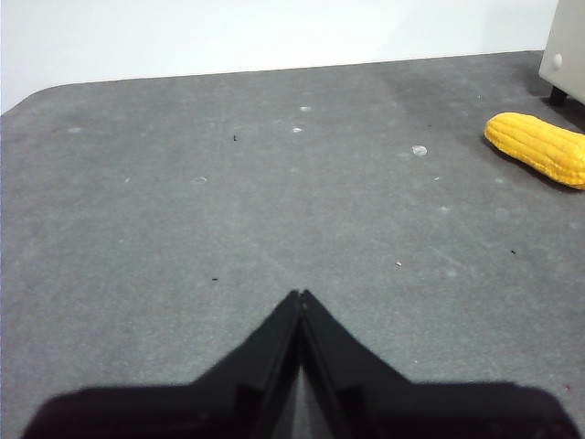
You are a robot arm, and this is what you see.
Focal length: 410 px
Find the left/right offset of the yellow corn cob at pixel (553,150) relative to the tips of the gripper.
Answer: Right: 21.9 cm.
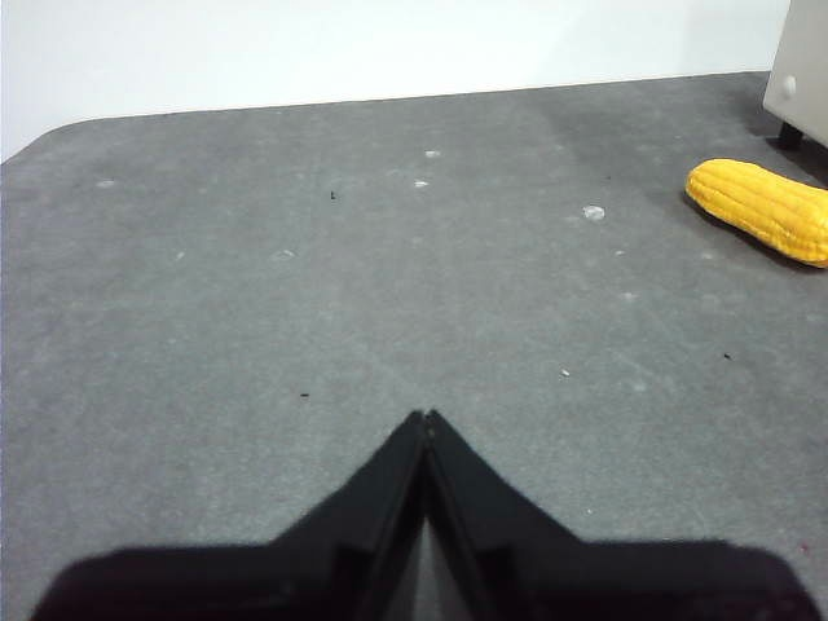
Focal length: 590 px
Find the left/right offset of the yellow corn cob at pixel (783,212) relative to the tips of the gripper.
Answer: Right: 21.9 cm.
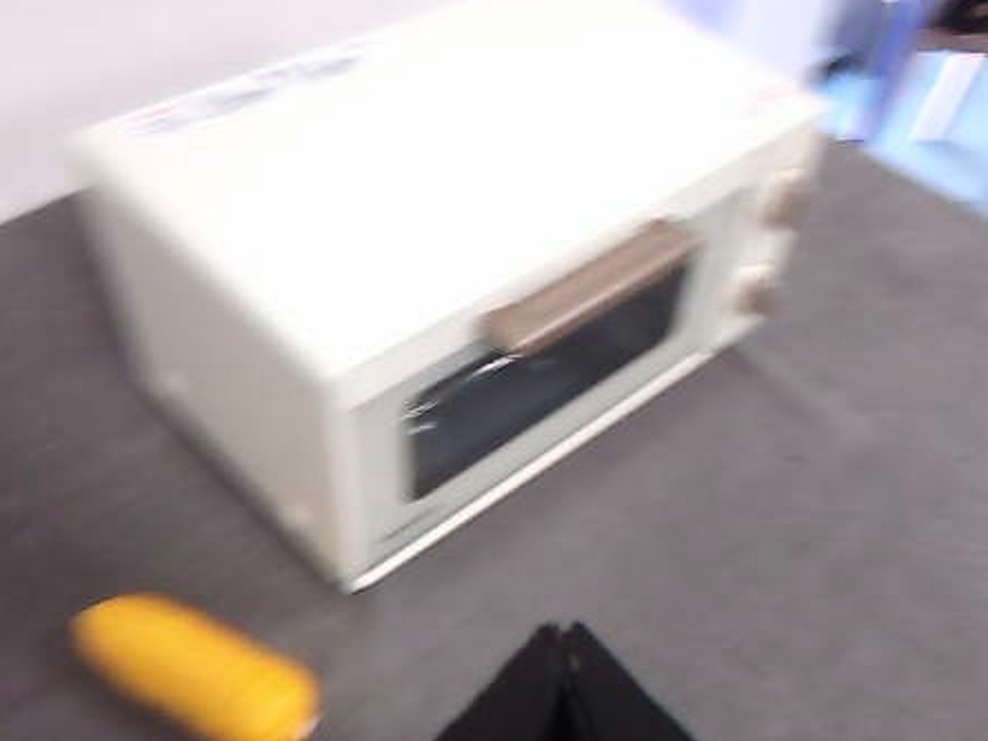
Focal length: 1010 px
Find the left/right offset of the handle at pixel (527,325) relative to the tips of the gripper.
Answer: Left: 1.6 cm.
